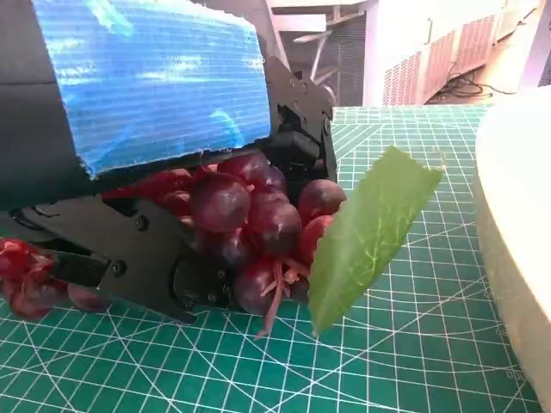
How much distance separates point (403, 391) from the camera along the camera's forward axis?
10.8 centimetres

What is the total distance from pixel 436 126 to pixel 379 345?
0.216 m

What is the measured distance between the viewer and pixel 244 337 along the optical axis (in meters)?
0.131

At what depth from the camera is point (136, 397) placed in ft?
0.379

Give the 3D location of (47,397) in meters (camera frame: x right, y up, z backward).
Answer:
(-0.080, -0.067, -0.118)

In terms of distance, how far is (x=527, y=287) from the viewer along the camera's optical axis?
0.239ft

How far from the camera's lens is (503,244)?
0.274 feet

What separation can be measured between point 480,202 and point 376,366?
0.065m

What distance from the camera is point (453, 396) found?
0.344 feet

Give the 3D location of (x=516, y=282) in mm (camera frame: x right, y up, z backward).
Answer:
(56, -17, -77)

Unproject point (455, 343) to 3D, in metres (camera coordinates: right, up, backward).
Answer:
(0.065, -0.048, -0.120)

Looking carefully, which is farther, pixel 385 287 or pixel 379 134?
pixel 379 134

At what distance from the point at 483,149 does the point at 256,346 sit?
111 mm

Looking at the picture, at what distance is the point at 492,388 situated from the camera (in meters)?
0.106

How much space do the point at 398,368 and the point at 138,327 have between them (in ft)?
0.337

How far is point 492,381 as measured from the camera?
0.353ft

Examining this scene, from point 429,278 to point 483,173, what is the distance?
57 mm

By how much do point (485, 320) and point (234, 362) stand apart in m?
0.095

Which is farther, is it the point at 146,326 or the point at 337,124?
the point at 337,124

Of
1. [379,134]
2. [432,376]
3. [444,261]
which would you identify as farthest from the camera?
[379,134]

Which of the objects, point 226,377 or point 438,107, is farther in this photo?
point 438,107

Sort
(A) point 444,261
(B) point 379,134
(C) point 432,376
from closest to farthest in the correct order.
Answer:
(C) point 432,376 → (A) point 444,261 → (B) point 379,134

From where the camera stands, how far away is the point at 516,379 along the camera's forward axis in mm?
108
